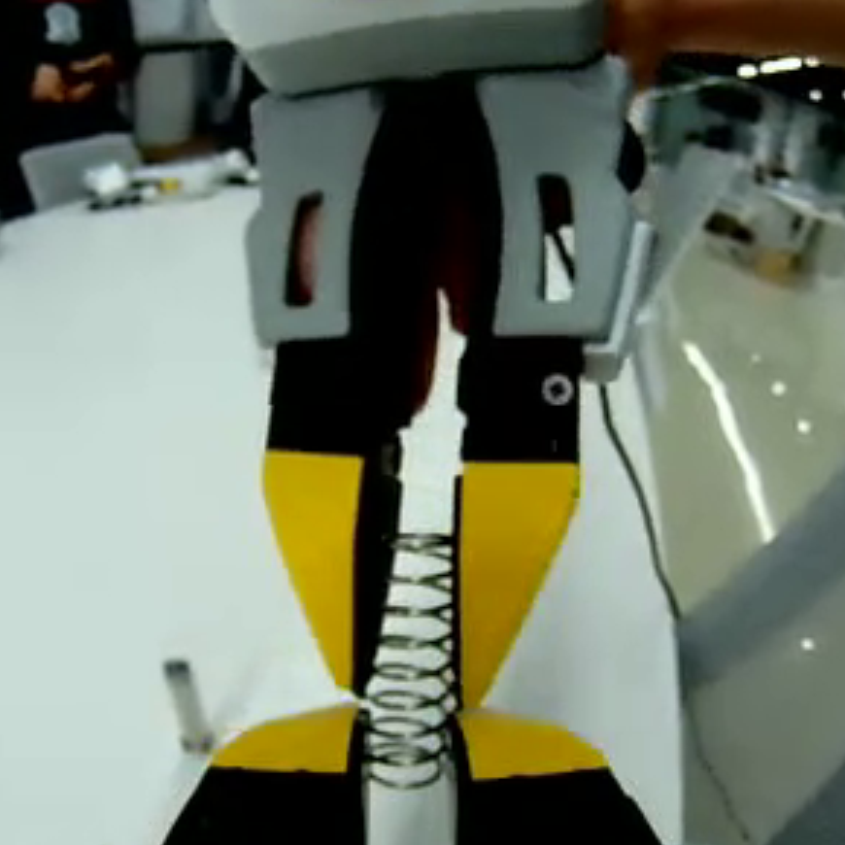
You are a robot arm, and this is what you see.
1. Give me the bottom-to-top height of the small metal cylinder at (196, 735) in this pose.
around 5.7 centimetres
